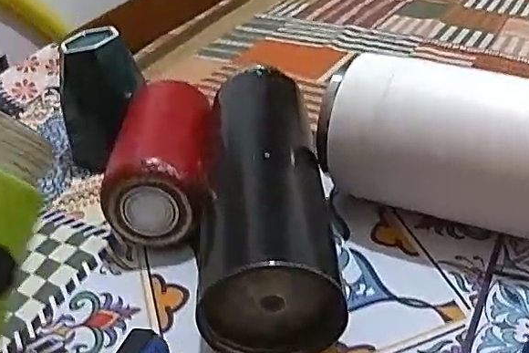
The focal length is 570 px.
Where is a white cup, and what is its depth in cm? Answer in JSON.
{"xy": [460, 142], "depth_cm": 26.6}
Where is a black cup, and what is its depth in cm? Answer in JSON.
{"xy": [264, 206], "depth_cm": 23.9}
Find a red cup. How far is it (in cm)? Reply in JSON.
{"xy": [159, 170], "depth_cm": 28.0}
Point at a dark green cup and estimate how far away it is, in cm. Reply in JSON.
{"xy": [97, 101], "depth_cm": 36.0}
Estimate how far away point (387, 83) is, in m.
0.284
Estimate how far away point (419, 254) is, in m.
0.299
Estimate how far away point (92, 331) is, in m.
0.261
